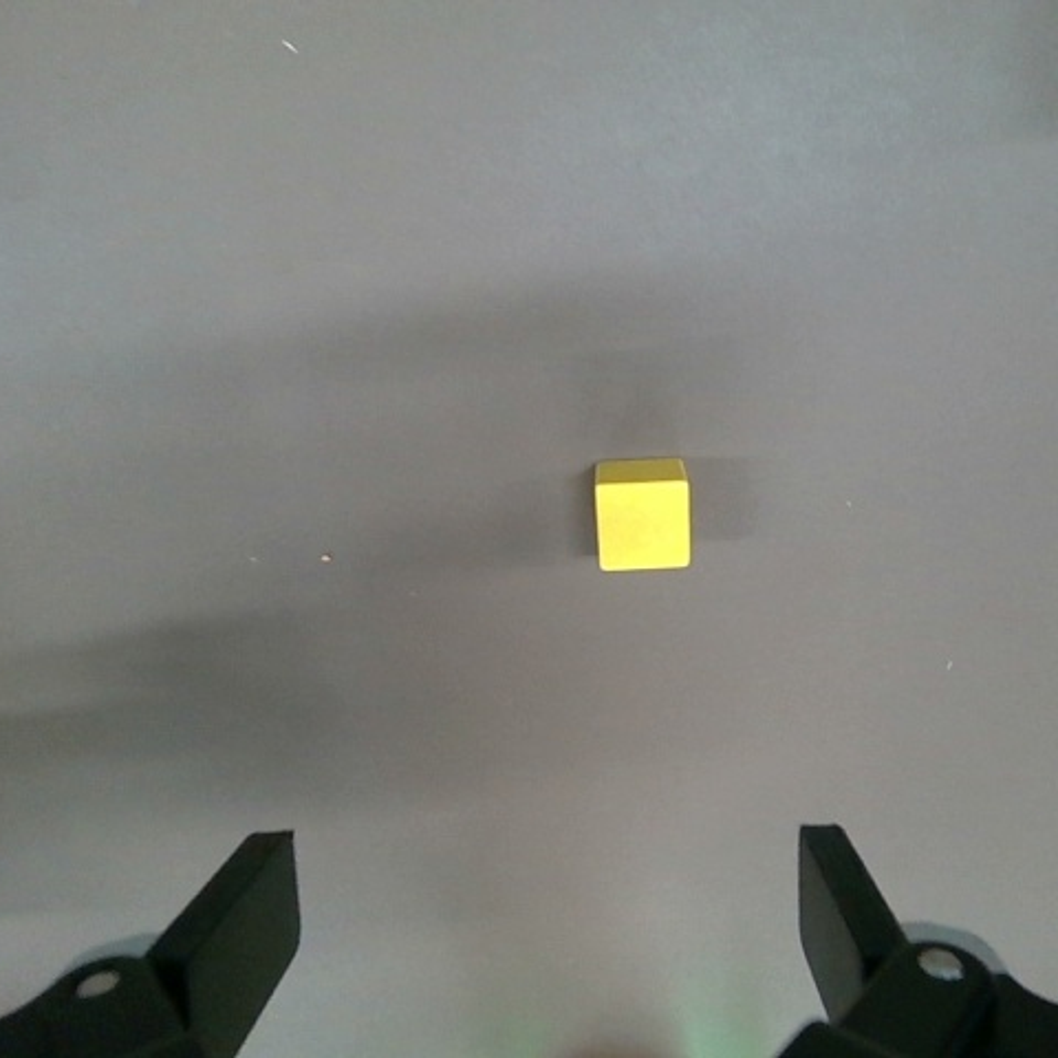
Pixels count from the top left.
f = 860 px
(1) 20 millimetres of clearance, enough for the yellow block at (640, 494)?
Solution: no
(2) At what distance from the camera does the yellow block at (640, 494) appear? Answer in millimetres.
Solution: 452 millimetres
